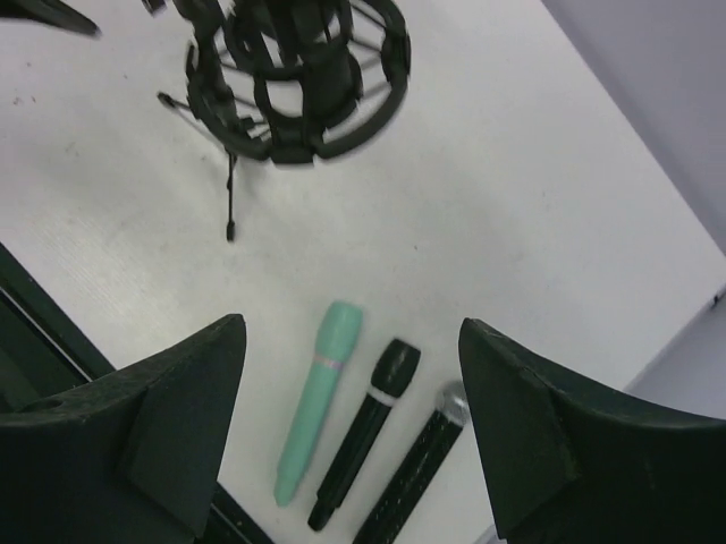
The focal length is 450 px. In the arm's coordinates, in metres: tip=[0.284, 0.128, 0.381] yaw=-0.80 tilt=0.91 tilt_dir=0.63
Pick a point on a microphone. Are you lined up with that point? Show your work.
Microphone: pixel (432, 447)
Spot straight below the gripper: (298, 297)
Gap right in the image: about 0.151 m
Gap up in the image: about -0.170 m
Image right, in the arm's axes = (cos(yaw), sin(yaw)) = (cos(-0.80), sin(-0.80)) = (0.697, -0.717)
Image up, in the arm's axes = (-sin(yaw), cos(yaw)) = (0.717, 0.697)
Move = gap right * image right + gap up * image up = 0.151 * (0.697, -0.717) + (-0.170) * (0.717, 0.697) = (-0.017, -0.227) m
New position = tip + move = (0.284, 0.128) + (-0.017, -0.227) = (0.267, -0.099) m
Length of the move = sqrt((-0.017)^2 + (-0.227)^2) = 0.228 m
Lined up (within 0.02 m)? 0.228 >= 0.02, so no
